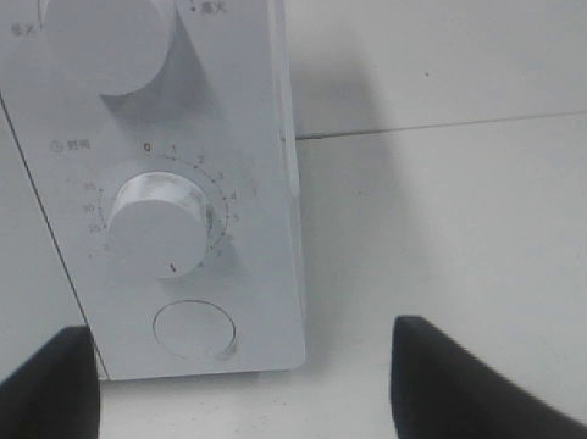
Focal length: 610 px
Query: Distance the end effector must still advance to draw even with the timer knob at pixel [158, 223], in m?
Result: 0.093
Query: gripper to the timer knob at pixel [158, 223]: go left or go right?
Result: left
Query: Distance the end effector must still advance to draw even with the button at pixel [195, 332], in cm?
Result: 12.0
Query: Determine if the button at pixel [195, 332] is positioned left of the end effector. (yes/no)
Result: Yes
